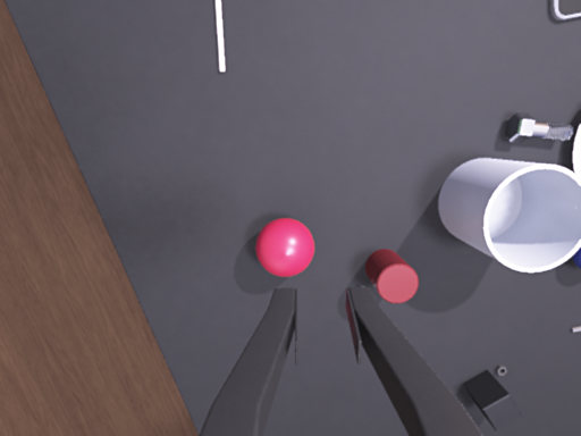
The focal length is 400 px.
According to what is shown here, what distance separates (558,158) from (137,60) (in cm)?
43.1

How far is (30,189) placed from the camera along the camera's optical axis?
1228 mm

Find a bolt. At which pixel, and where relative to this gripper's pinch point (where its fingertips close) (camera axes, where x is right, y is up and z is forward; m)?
(538,130), offset (0.225, 0.120, 0.203)

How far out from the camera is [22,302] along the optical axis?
130.2 centimetres

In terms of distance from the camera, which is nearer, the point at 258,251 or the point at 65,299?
the point at 258,251

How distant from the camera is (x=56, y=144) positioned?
1204mm

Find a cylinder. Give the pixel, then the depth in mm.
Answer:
(392, 276), 371 mm

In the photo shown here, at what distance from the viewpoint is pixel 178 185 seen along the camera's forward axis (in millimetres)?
400

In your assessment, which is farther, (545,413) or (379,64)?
(545,413)

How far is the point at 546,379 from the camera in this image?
459mm

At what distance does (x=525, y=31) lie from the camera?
38.1 cm

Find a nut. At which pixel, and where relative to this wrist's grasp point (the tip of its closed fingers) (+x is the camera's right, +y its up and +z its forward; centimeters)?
(500, 367), offset (22.5, -13.3, 27.1)

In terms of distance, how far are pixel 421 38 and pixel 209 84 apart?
20.9cm

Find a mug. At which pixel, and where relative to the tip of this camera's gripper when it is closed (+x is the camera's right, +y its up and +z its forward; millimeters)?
(518, 215), offset (224, 39, 236)

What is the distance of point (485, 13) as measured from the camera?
1.236ft

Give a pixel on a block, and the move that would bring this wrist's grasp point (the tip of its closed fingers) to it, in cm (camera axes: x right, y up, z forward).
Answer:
(493,400), offset (19.8, -15.5, 23.6)

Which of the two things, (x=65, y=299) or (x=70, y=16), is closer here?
(x=70, y=16)

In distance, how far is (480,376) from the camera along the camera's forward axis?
1.475 ft

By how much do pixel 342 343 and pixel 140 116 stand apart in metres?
0.319

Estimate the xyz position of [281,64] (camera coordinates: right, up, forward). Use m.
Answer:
(-0.008, 0.148, 0.380)

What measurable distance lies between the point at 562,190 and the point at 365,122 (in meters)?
0.184

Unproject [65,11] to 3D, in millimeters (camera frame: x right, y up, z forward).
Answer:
(-208, 190, 365)

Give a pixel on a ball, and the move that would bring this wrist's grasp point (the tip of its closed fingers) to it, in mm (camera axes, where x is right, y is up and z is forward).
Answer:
[285,246], offset (-19, 10, 181)
